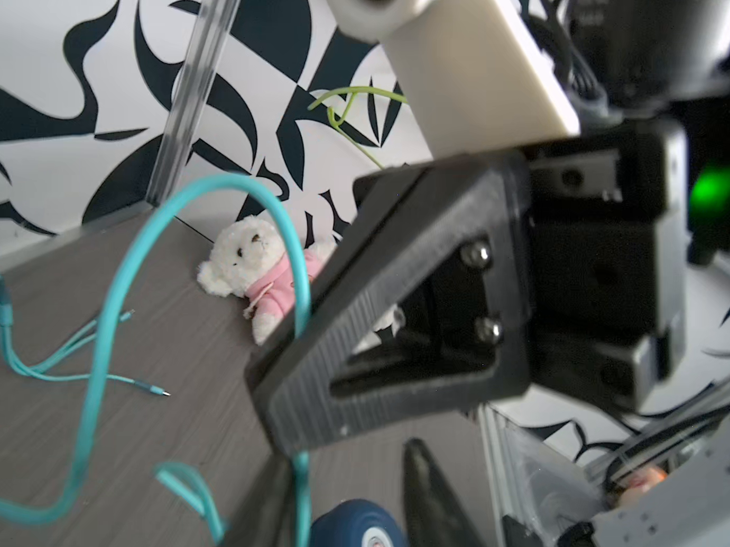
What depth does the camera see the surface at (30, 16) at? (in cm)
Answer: About 31 centimetres
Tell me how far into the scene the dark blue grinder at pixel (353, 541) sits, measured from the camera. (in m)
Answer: About 0.29 metres
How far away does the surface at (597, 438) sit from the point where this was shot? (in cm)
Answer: About 76 centimetres
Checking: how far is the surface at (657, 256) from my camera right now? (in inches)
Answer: About 3 inches
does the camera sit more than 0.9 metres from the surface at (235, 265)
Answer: No
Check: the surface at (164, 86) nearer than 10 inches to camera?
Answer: No
